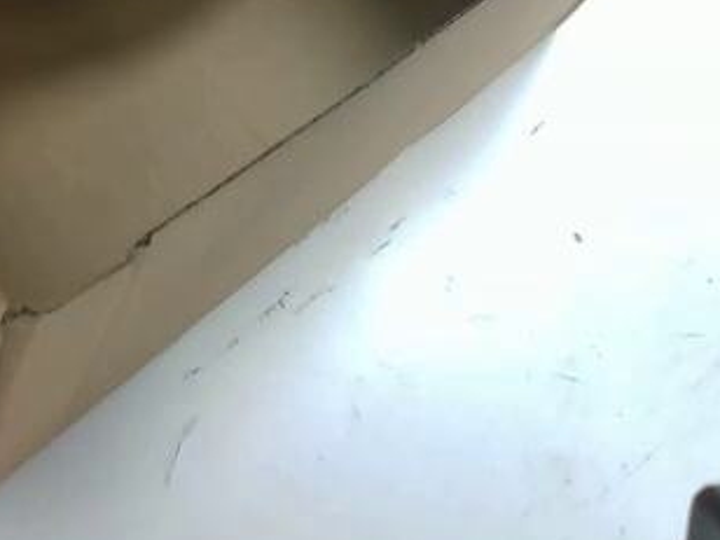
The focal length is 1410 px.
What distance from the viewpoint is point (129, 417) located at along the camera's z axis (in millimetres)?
424

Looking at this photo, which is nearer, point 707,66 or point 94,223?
point 94,223

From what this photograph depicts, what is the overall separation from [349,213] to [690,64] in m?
0.175

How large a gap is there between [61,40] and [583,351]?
0.678 ft

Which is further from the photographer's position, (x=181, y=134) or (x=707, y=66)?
(x=707, y=66)

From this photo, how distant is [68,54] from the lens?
1.547ft

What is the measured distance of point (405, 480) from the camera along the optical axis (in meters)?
0.447

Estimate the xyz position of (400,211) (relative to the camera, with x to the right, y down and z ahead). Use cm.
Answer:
(1.4, -2.0, 49.7)

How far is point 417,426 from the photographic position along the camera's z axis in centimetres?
45.7

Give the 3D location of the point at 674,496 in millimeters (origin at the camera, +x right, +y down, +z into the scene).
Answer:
(104, 75, 478)

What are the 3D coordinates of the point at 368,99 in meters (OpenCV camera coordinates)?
(0.002, -0.042, 0.354)

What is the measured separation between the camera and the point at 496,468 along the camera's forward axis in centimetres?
46.0

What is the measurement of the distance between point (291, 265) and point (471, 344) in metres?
0.067

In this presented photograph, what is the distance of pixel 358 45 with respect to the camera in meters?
0.517

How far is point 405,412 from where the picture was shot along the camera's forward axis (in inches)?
18.04

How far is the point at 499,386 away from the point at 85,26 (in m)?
0.185

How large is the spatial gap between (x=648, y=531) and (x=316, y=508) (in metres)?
0.113

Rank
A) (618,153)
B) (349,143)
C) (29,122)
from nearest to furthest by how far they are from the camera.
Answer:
1. (349,143)
2. (29,122)
3. (618,153)

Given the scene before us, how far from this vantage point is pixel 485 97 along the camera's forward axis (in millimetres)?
536

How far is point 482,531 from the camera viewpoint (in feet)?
1.467

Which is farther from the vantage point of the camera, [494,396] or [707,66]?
[707,66]

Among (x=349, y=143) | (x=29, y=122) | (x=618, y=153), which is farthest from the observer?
(x=618, y=153)

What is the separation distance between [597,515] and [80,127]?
21.0 centimetres
